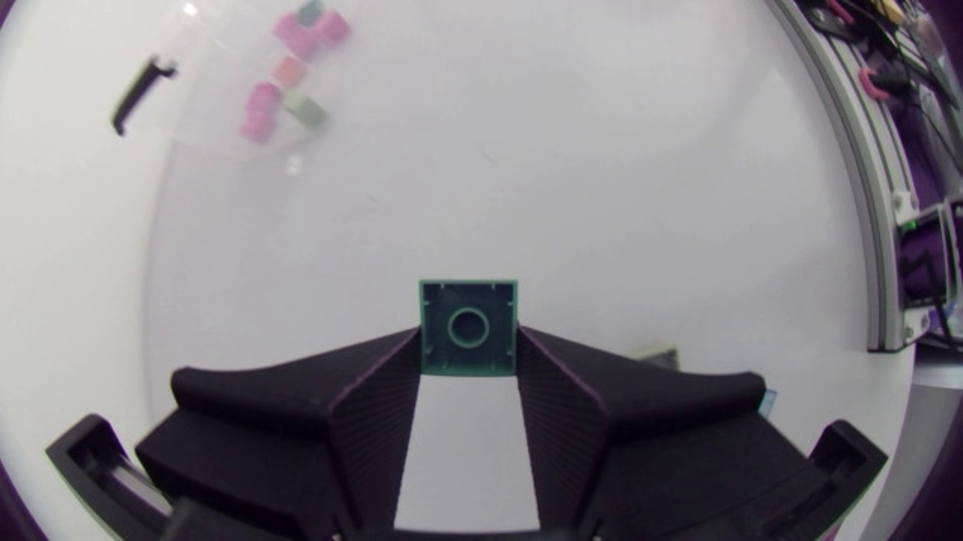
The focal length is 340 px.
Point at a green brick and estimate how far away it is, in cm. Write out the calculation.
Location: (470, 326)
Opposite edges: (420, 329), (516, 329)
Size in the image = 516 - 420 = 96 px
True size ~ 3.1 cm
Distance from the camera = focal length * true size / size in the image = 340 * 3.1 / 96 = 11.0 cm
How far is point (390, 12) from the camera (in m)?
0.306
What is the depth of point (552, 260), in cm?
20.5
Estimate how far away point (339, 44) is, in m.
0.317
